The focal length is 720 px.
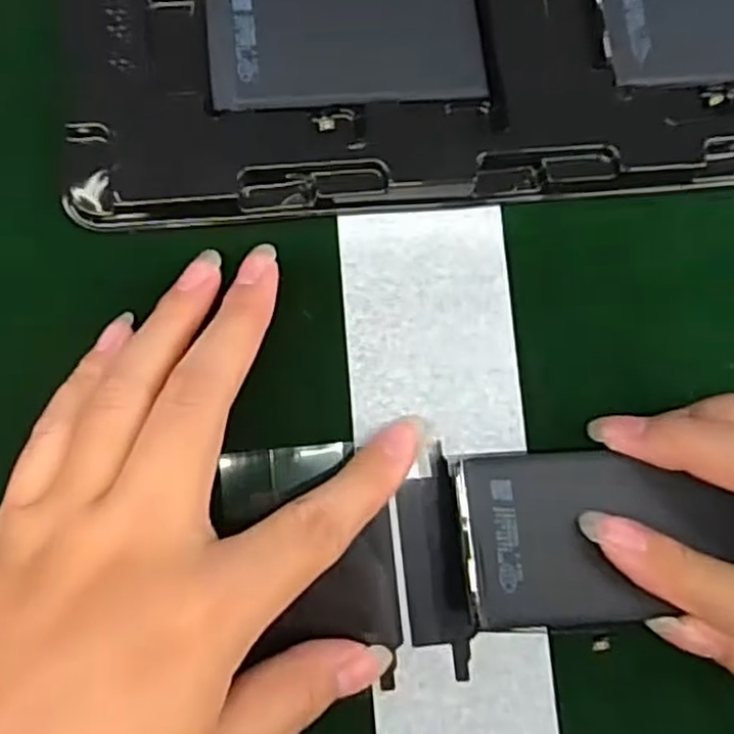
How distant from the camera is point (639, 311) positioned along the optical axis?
9.46 inches

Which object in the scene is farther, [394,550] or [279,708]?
[394,550]

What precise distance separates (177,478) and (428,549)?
79 mm

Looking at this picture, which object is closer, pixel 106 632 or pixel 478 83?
pixel 106 632

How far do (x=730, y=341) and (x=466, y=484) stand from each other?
0.099 metres

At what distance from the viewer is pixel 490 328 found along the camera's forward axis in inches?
8.85

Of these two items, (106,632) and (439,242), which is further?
(439,242)

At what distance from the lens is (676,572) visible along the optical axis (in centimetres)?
20.6

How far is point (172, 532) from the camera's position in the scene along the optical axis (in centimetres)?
17.2

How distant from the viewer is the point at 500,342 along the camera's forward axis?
8.87 inches

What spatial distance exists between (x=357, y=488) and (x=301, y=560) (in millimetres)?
25

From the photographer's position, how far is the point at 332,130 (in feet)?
0.695

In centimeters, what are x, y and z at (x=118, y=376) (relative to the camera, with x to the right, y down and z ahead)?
(-6.4, 0.2, 17.8)

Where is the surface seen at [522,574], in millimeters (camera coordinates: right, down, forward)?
(40, 54, 211)

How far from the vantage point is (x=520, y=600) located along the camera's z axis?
0.211m

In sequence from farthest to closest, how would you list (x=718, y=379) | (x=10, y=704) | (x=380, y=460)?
(x=718, y=379) > (x=380, y=460) > (x=10, y=704)

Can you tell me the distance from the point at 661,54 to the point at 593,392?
10.8 centimetres

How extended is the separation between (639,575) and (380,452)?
0.236 feet

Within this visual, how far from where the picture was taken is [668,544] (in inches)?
8.18

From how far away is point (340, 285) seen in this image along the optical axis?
216mm

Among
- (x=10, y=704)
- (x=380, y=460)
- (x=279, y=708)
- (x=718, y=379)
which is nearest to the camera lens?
(x=10, y=704)

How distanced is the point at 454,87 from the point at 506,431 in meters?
0.105

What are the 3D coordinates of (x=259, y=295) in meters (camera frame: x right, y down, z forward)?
(-0.031, -0.020, 0.197)
